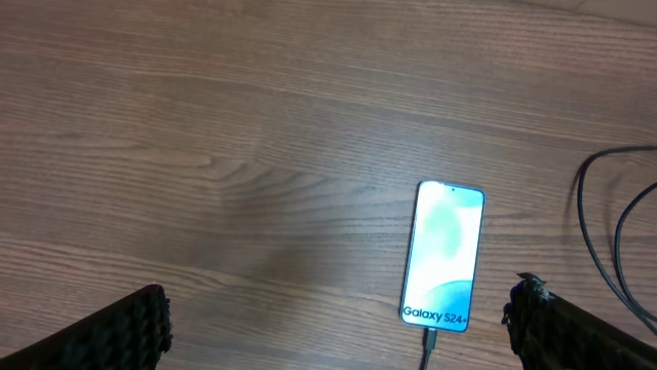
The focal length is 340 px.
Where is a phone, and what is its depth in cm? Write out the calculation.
Position in the image: (436, 299)
Edges: (433, 328), (453, 185)
Size in pixels = √((453 − 433)² + (328 − 185)²) = 144 px
Physical size ≈ 15.7 cm
Distance from the camera = focal length × physical size / size in pixels = 340 × 15.7 / 144 = 37.1 cm
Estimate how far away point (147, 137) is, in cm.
37.3
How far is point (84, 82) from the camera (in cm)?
37.6
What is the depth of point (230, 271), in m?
0.36
